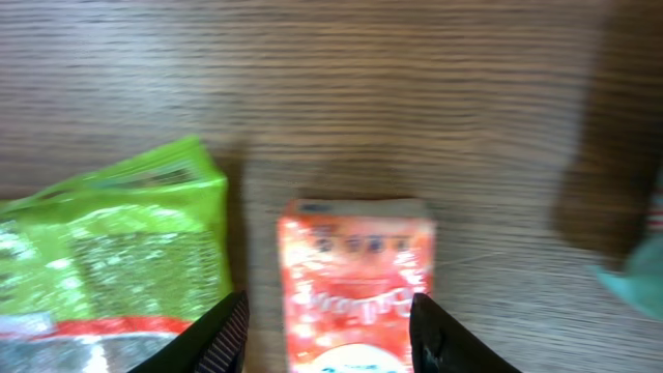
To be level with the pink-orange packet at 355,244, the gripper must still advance 0.8 inches.
